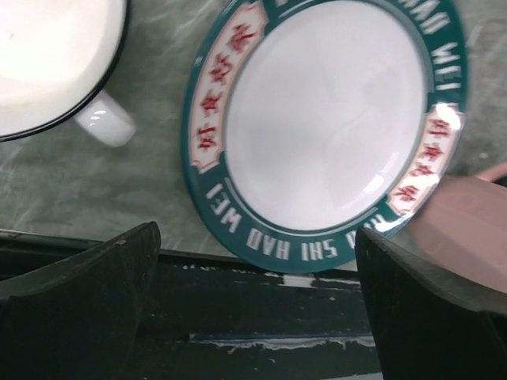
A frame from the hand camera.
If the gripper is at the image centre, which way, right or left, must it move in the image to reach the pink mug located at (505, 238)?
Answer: right
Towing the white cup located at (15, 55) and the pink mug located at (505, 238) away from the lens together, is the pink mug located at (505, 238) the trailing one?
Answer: no
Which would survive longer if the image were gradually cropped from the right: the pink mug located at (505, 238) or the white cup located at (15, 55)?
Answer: the white cup
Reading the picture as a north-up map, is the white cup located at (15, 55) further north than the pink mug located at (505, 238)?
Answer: yes
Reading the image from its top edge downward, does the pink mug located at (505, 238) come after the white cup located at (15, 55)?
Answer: yes
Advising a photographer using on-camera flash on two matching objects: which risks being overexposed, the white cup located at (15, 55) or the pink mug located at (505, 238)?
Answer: the white cup
